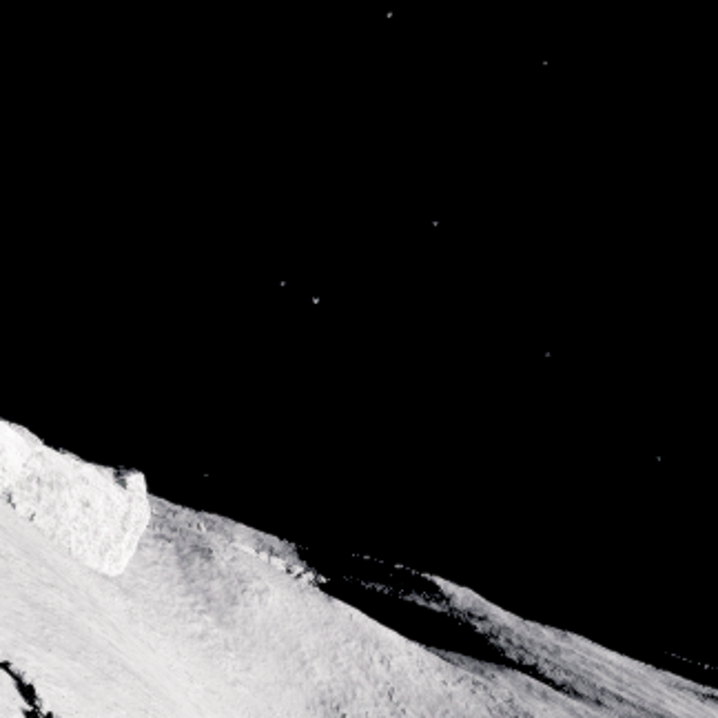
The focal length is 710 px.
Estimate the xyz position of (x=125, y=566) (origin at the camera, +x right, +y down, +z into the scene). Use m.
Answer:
(-17.27, 15.37, 48.62)

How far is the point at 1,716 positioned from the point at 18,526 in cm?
2842

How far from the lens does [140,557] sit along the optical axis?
57047mm

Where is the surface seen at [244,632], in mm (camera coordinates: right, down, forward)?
(-9732, 23577, 56864)

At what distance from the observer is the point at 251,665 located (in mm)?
51482

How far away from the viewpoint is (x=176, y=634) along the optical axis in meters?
45.5

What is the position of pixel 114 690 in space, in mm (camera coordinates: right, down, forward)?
(-6021, 8195, 15692)

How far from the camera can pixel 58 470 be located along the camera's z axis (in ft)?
139

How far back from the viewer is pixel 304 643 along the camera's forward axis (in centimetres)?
6323

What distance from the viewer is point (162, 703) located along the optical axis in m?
19.9

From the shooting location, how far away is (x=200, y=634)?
49.8 m

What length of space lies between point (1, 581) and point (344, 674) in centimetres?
5194

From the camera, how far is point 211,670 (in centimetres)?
4470

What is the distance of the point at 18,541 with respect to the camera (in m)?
28.0

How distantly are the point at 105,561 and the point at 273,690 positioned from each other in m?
16.6
